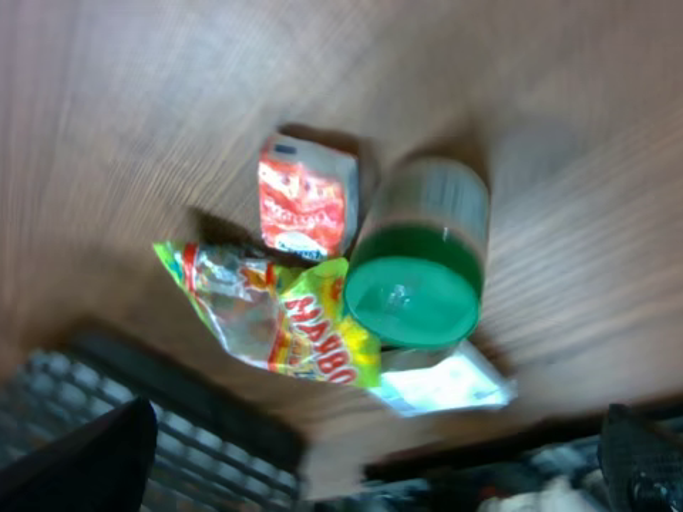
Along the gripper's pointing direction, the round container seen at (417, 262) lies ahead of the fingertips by 0.105 m.
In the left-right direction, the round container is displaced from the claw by 0.017 m to the right.
